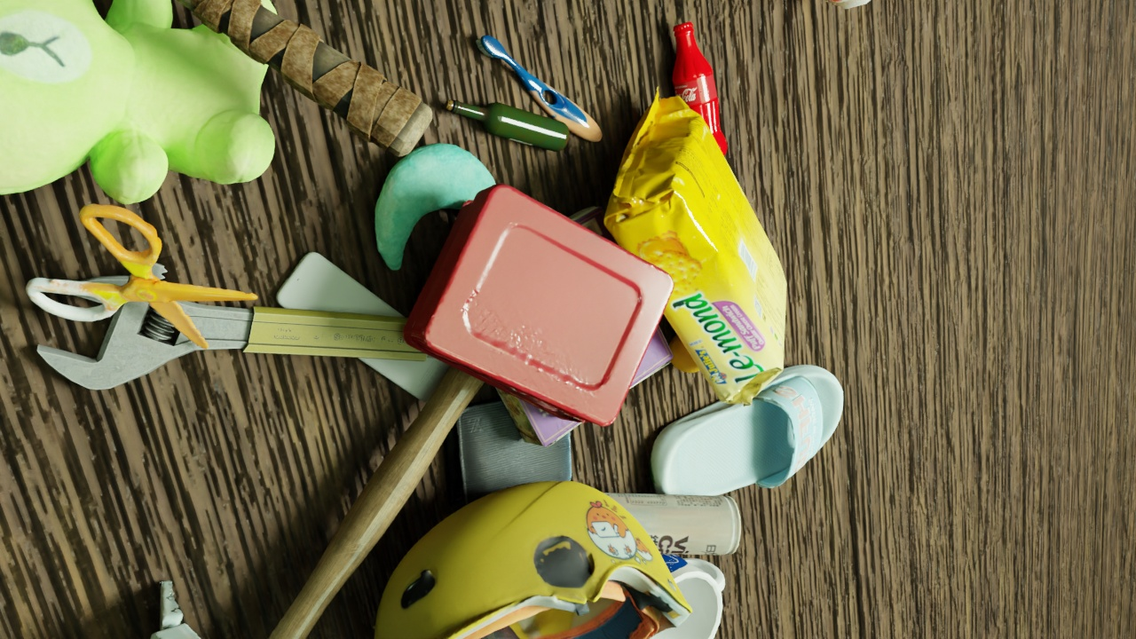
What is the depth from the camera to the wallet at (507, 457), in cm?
68.2
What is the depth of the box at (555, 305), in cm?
58.4
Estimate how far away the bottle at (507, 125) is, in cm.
63.4
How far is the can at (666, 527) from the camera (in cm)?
73.9
